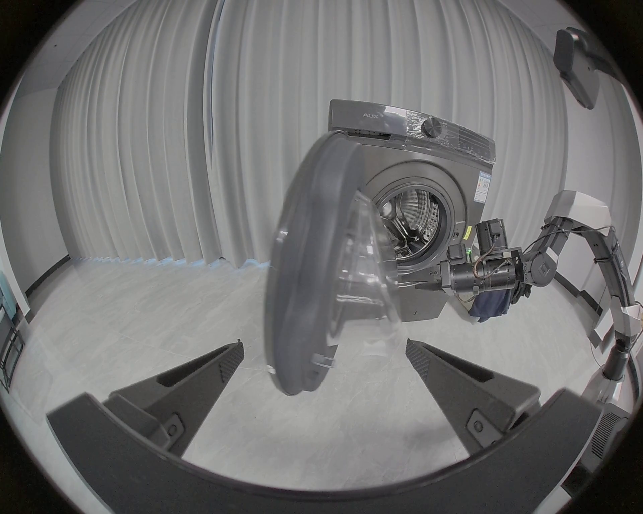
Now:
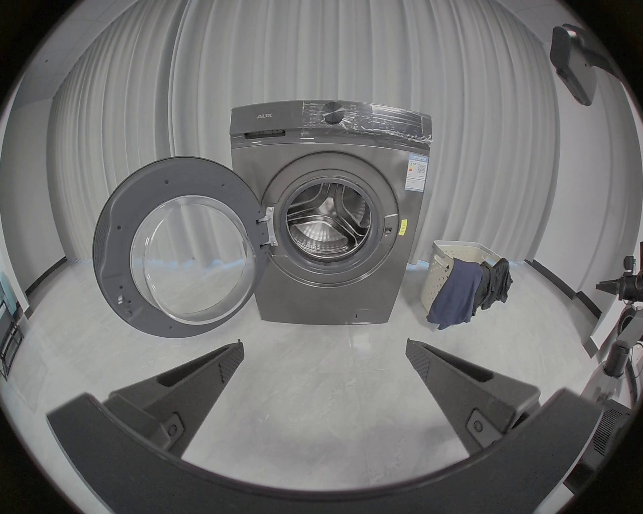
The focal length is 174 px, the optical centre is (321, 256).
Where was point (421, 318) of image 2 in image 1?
[462, 313]
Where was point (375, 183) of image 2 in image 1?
[453, 193]
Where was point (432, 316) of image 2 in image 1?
[474, 310]
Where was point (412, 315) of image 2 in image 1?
[454, 311]
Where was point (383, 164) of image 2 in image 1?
[460, 178]
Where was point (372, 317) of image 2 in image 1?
[425, 313]
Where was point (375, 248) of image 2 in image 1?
[444, 250]
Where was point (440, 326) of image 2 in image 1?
[480, 319]
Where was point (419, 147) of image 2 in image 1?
[487, 166]
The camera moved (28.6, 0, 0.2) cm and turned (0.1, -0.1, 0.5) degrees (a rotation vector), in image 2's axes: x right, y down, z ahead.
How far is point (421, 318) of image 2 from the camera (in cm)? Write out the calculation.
Match in image 1: (462, 313)
Lens distortion: too large to triangulate
Depth by eye ≈ 79.5 cm
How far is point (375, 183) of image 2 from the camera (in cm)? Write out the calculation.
Match in image 1: (453, 193)
Lens distortion: too large to triangulate
Depth by eye ≈ 48.1 cm
